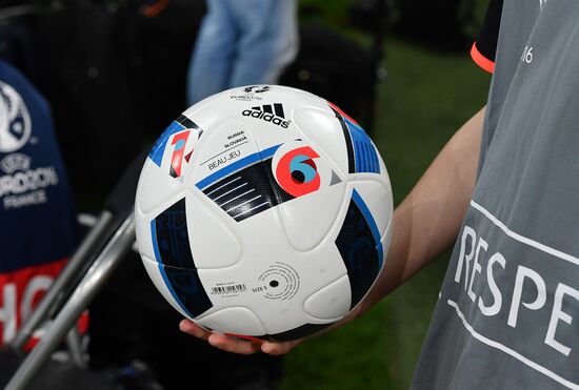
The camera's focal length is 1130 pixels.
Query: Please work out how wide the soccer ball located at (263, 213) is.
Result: approx. 220 mm
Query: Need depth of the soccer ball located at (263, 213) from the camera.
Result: approx. 953 mm
